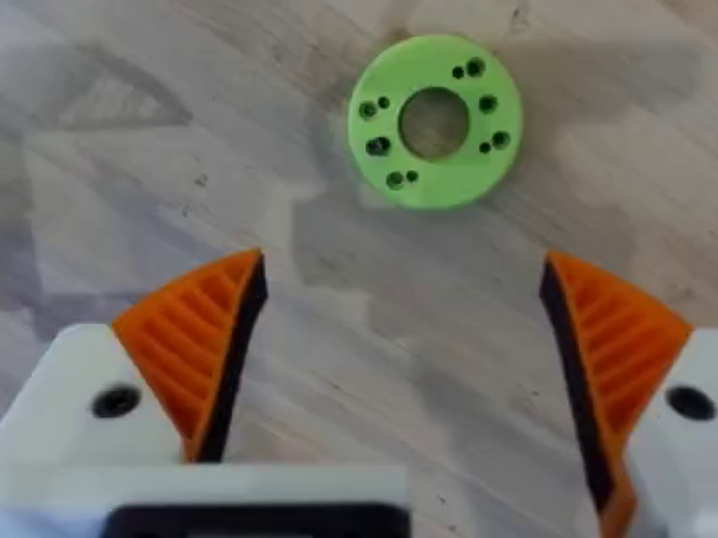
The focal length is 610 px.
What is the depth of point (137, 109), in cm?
33.3
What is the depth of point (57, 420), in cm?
10.8
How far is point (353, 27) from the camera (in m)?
0.316
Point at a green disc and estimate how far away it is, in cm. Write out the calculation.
Position in the image: (436, 60)
Edges: (348, 121), (521, 121)
Span in pixels = 521 - 348 = 173 px
Actual span: about 8.7 cm
Depth = focal length * actual span / span in pixels = 610 * 8.7 / 173 = 30.7 cm
